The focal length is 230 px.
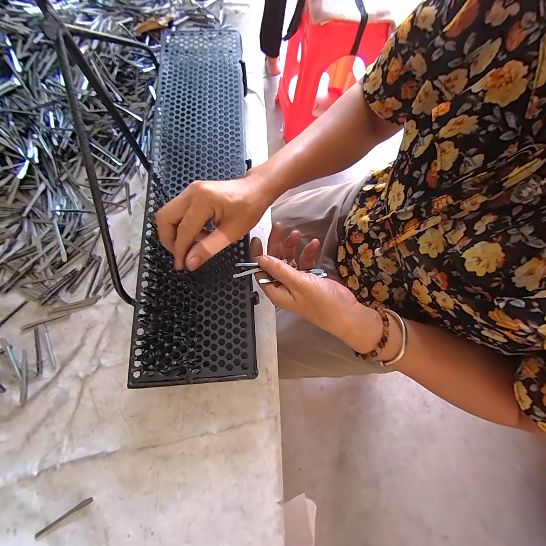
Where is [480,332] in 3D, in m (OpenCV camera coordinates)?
(0.197, 0.057, 0.221)

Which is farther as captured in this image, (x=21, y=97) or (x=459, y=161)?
(x=21, y=97)

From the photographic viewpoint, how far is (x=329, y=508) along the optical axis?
775 mm

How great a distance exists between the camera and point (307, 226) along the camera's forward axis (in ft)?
1.464

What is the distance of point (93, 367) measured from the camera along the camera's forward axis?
0.321 meters

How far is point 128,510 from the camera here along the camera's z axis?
0.279 meters

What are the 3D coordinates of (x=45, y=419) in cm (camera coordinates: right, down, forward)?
(-29.5, 19.0, 30.4)

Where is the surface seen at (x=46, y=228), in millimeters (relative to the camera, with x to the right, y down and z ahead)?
(-363, -71, 375)

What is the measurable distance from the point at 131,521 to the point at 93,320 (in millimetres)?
253

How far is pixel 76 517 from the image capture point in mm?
277

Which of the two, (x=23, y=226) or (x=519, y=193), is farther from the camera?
(x=23, y=226)

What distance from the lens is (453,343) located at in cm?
26.4

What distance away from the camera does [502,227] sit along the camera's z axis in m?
0.185

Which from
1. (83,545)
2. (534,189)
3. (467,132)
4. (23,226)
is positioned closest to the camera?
(534,189)

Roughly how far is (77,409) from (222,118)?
0.471m

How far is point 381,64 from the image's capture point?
0.264 metres

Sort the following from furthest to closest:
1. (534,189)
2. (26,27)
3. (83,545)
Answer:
1. (26,27)
2. (83,545)
3. (534,189)

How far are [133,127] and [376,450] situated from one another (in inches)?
45.70

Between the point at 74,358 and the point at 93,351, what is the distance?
0.025 metres

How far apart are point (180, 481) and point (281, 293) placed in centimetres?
26.6

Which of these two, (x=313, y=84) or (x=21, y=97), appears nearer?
(x=21, y=97)

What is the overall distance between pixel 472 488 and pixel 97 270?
1296 millimetres

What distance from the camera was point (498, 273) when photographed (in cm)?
18.1
